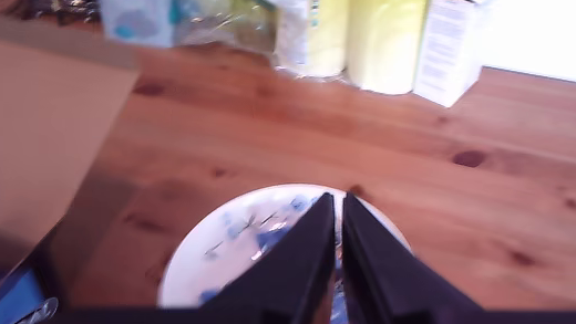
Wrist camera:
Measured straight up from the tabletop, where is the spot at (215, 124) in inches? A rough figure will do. 0 inches.
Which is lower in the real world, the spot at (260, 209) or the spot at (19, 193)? The spot at (260, 209).
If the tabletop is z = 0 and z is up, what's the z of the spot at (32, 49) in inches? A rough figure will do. 6 inches.
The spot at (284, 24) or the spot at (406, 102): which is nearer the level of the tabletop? The spot at (406, 102).
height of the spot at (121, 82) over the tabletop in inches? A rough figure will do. 6 inches.
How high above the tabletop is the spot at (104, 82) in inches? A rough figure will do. 6 inches.
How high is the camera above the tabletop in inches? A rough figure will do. 14 inches.
